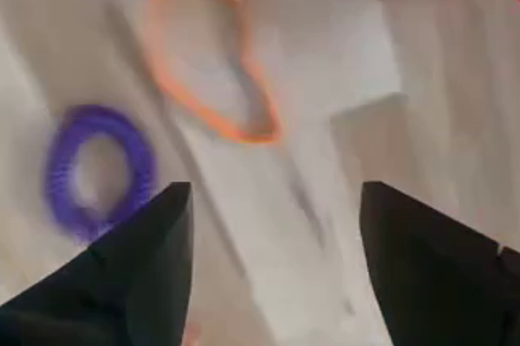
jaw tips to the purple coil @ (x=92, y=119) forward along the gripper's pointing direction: 3.5 in
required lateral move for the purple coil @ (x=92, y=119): left
